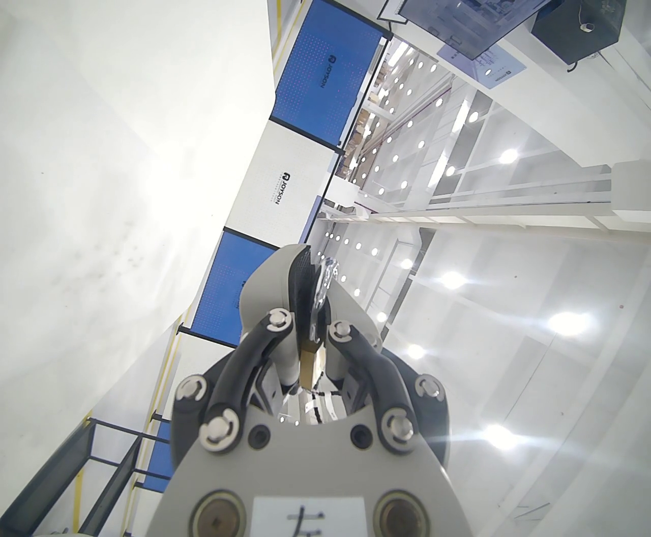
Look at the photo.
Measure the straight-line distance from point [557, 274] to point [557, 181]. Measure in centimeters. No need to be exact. 210 centimeters
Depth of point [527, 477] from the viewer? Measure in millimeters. 5013 millimeters
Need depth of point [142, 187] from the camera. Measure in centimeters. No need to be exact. 22 centimeters
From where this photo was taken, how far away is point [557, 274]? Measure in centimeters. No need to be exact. 527 centimeters
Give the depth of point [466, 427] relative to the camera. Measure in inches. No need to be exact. 254 inches
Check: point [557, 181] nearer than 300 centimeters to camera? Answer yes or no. no
